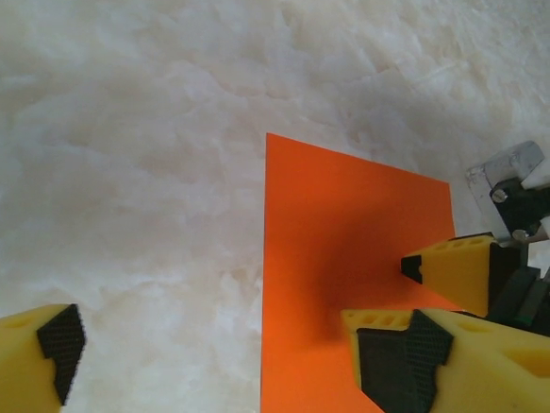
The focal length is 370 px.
Along the approach direction, how far must the gripper still advance to reach the orange sheet seen at (345, 215)?
16cm.
Does the end effector have to travel left to line up with the orange sheet seen at (345, 215)? Write 1 for yes and 0 for no.
0
